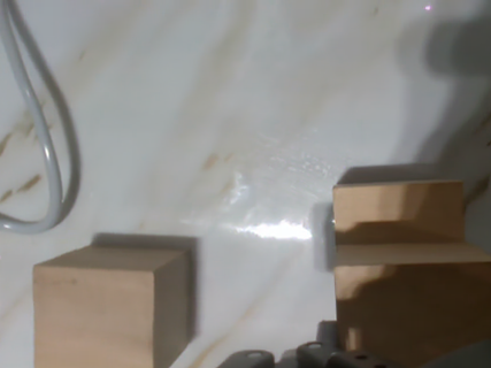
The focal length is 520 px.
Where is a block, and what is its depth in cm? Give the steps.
Location: (110, 291)
Endpoints: (35, 316), (189, 316)
Size in the image = 189 - 35 = 154 px
Actual size: about 8.0 cm
Depth = focal length * actual size / size in the image = 520 * 8.0 / 154 = 27.0 cm
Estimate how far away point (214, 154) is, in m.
0.30
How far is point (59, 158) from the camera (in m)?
0.31
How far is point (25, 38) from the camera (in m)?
0.30
